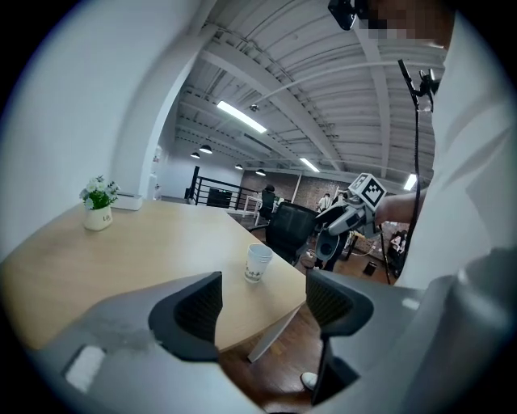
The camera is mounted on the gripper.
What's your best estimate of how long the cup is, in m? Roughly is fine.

~0.12 m

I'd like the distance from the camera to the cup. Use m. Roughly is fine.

~0.32 m

